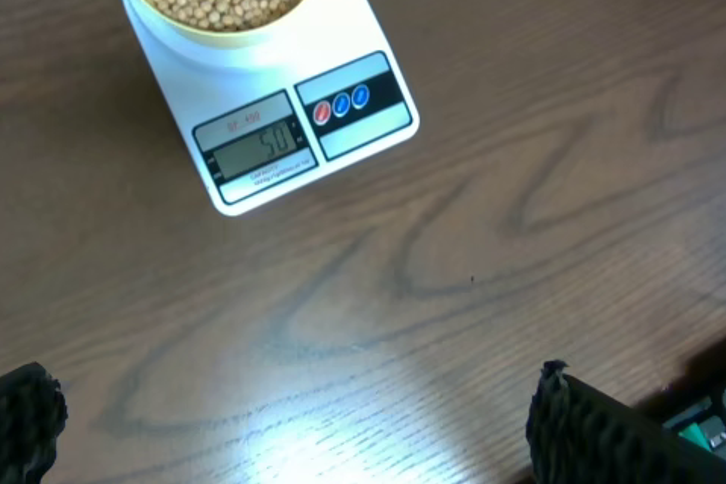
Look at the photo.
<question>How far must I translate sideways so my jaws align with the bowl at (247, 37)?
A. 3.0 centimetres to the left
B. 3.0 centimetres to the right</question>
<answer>A</answer>
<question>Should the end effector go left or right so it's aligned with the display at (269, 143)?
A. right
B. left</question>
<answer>B</answer>
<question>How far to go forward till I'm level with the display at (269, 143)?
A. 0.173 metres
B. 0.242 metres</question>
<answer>B</answer>
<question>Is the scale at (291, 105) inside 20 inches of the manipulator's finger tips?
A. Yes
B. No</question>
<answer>A</answer>
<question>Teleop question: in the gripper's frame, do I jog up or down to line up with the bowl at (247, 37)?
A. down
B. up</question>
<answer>B</answer>
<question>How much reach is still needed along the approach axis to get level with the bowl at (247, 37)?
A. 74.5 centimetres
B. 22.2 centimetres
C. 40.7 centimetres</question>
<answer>B</answer>
